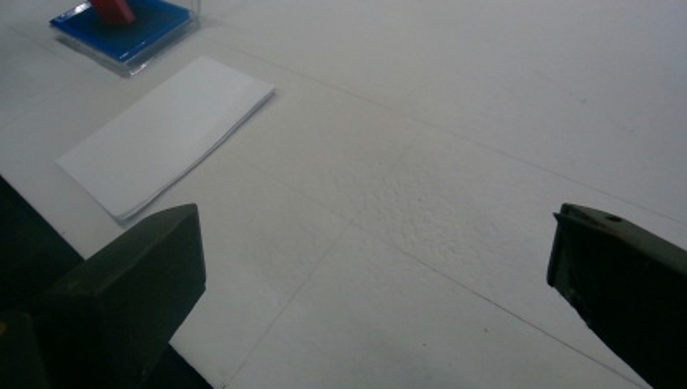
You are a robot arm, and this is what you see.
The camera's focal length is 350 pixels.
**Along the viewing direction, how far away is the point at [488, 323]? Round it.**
7 inches.

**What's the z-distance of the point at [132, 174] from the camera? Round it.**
10 inches.

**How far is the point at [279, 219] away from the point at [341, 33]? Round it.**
8 inches.

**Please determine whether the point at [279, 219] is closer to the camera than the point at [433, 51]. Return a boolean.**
True

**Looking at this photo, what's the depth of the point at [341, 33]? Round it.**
12 inches.

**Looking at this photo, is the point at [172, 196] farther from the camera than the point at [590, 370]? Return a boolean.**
True

